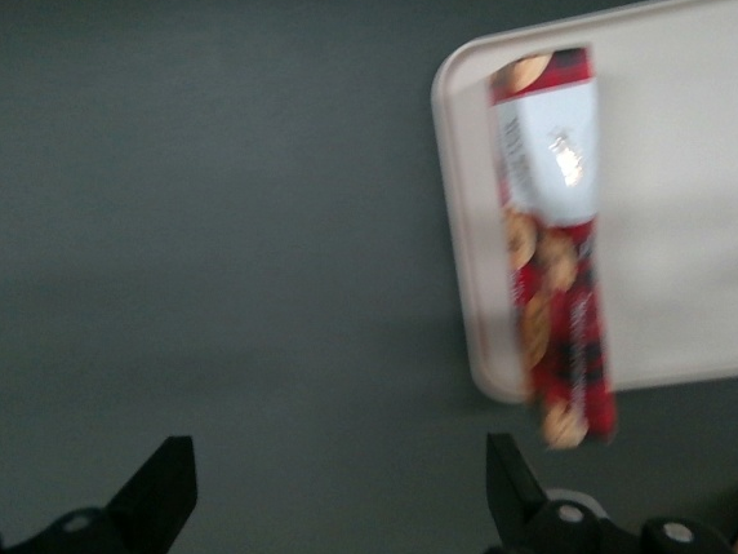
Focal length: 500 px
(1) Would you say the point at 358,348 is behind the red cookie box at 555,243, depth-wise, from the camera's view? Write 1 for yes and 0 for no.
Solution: 1
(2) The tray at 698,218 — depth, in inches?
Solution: about 13.7 in
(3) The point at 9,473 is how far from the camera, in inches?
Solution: about 18.2 in
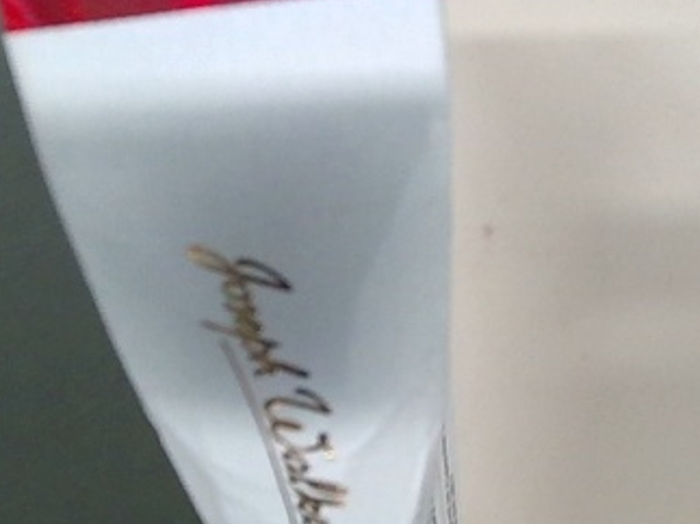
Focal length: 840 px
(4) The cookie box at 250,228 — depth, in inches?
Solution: about 3.4 in
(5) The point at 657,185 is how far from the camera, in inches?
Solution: about 11.3 in
